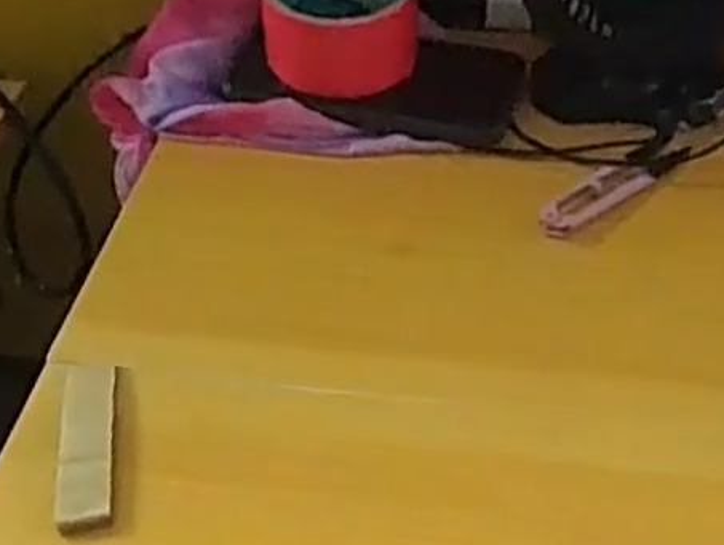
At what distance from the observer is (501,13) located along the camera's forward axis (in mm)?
662

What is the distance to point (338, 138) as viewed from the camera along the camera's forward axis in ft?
1.986

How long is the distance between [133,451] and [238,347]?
0.238ft

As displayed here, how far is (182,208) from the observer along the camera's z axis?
569 mm

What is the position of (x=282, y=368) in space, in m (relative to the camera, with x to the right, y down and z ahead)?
(-0.037, 0.045, 0.514)

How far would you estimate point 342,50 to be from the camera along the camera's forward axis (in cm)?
61.2

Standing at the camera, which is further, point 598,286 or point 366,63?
point 366,63

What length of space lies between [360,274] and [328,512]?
0.434 feet

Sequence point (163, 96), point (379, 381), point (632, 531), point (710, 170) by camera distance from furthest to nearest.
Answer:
1. point (163, 96)
2. point (710, 170)
3. point (379, 381)
4. point (632, 531)

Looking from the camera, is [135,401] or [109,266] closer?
[135,401]

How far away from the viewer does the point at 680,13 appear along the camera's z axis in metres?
0.587

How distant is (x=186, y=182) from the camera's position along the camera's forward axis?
580 mm

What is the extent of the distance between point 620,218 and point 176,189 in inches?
9.12

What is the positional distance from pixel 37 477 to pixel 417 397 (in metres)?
0.171

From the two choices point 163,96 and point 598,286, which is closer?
point 598,286

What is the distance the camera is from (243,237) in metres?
0.560

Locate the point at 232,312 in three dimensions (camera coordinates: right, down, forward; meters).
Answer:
(-0.063, 0.019, 0.531)

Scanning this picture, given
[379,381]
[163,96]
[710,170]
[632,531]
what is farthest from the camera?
[163,96]

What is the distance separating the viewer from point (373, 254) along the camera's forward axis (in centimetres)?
56.0

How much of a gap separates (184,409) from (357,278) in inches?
4.47

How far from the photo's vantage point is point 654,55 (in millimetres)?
591

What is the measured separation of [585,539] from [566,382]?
7.8 cm

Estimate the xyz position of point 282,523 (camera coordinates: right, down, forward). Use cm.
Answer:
(-3.4, 10.7, 46.6)
